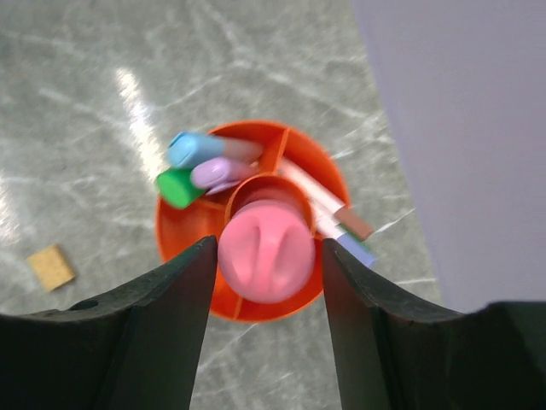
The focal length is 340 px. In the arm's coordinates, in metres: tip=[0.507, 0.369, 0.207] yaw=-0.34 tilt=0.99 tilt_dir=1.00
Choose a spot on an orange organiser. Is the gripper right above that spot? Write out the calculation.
Orange organiser: at (179, 226)
Where the gripper would land: (267, 244)
Gap right in the image ≈ -0.032 m
Gap up in the image ≈ 0.009 m
Image right, in the arm's axes = (cos(yaw), sin(yaw)) = (cos(-0.34), sin(-0.34)) = (0.943, -0.333)
Image up, in the arm's axes = (-sin(yaw), cos(yaw)) = (0.333, 0.943)
Move = gap right × image right + gap up × image up = -0.032 × (0.943, -0.333) + 0.009 × (0.333, 0.943) = (-0.027, 0.019) m
New position = tip + move = (0.507, 0.369) + (-0.027, 0.019) = (0.480, 0.388) m
Length of the move = √((-0.027)² + 0.019²) = 0.033 m
Lined up (within 0.02 m)? 0.033 ≥ 0.02, so no
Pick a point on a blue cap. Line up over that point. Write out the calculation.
Blue cap: at (190, 149)
Where the gripper would land: (267, 244)
Gap right in the image ≈ -0.030 m
Gap up in the image ≈ 0.054 m
Image right, in the arm's axes = (cos(yaw), sin(yaw)) = (cos(-0.34), sin(-0.34)) = (0.943, -0.333)
Image up, in the arm's axes = (-sin(yaw), cos(yaw)) = (0.333, 0.943)
Move = gap right × image right + gap up × image up = -0.030 × (0.943, -0.333) + 0.054 × (0.333, 0.943) = (-0.010, 0.061) m
New position = tip + move = (0.507, 0.369) + (-0.010, 0.061) = (0.497, 0.430) m
Length of the move = √((-0.010)² + 0.061²) = 0.062 m
Lined up before the move (within 0.02 m)? 0.062 ≥ 0.02, so no
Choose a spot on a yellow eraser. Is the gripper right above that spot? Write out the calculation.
Yellow eraser: at (54, 272)
Where the gripper would land: (267, 244)
Gap right in the image ≈ -0.129 m
Gap up in the image ≈ -0.030 m
Image right, in the arm's axes = (cos(yaw), sin(yaw)) = (cos(-0.34), sin(-0.34)) = (0.943, -0.333)
Image up, in the arm's axes = (-sin(yaw), cos(yaw)) = (0.333, 0.943)
Move = gap right × image right + gap up × image up = -0.129 × (0.943, -0.333) + (-0.030) × (0.333, 0.943) = (-0.132, 0.015) m
New position = tip + move = (0.507, 0.369) + (-0.132, 0.015) = (0.375, 0.384) m
Length of the move = √((-0.132)² + 0.015²) = 0.133 m
Lined up (within 0.02 m)? 0.133 ≥ 0.02, so no
